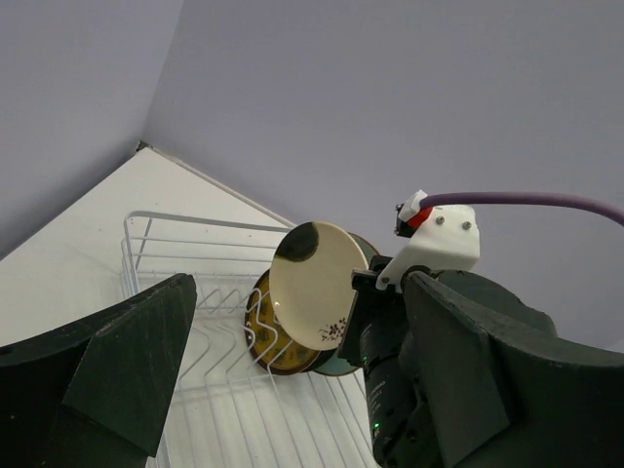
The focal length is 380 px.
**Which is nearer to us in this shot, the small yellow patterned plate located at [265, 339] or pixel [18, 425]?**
pixel [18, 425]

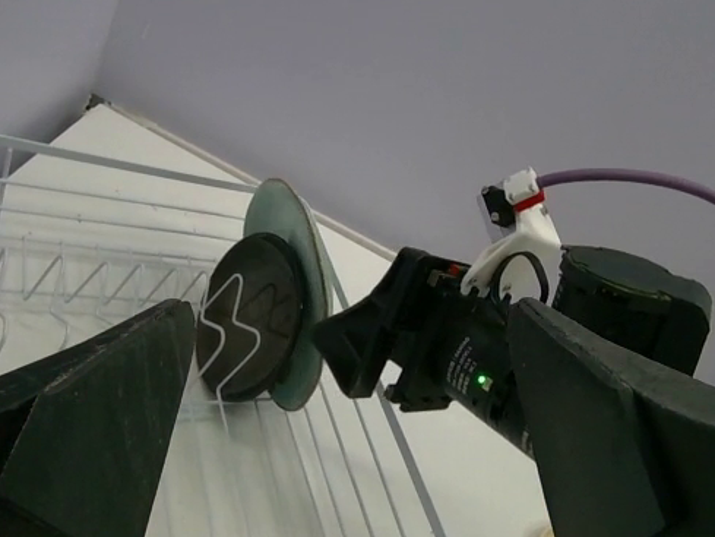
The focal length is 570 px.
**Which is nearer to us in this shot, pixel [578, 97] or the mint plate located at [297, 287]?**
the mint plate located at [297, 287]

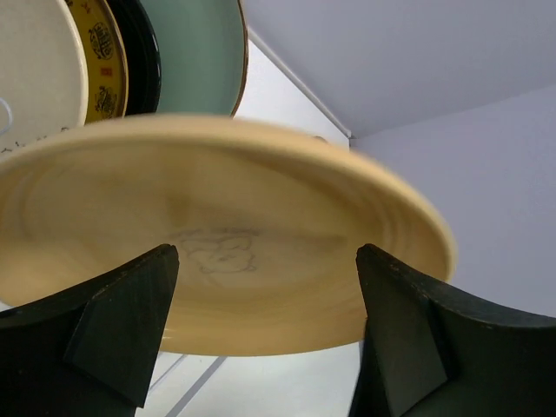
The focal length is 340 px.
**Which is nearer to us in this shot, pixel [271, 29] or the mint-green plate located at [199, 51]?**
the mint-green plate located at [199, 51]

